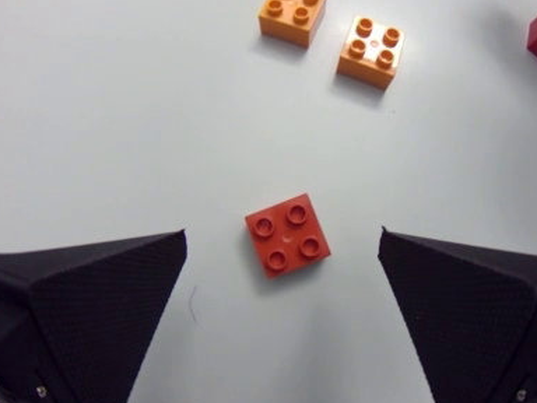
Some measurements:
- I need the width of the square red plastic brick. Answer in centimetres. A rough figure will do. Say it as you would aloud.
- Three centimetres.
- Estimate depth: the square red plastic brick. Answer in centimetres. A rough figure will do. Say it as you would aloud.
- Fourteen centimetres.
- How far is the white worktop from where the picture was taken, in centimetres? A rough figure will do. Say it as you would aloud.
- Eighteen centimetres.
